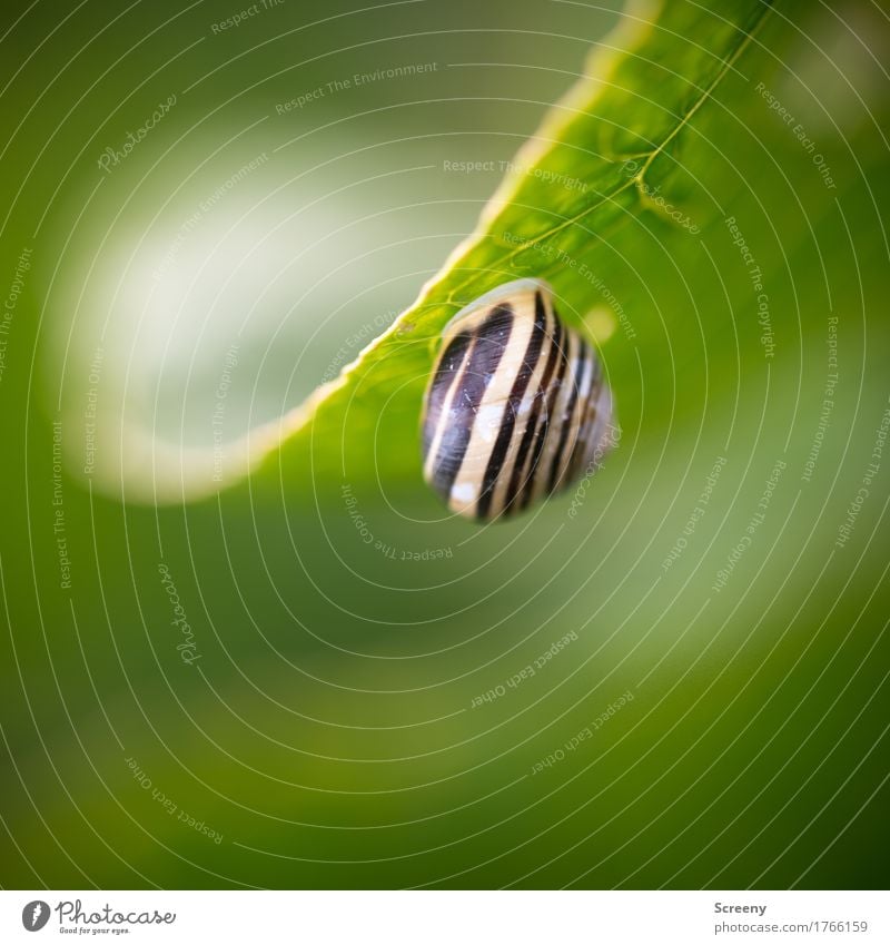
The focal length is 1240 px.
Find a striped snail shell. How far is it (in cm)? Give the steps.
Position in the image: (512, 404)
Edge pixels: (487, 520), (536, 279)
Apparent size = √((536 − 487)² + (520 − 279)²) = 246 px
True size ≈ 1.9 cm
Distance from the camera = focal length × true size ÷ apparent size = 1240 × 1.9 ÷ 246 = 9.6 cm
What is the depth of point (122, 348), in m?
0.104
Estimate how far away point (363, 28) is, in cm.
10.3
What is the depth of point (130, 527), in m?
0.101
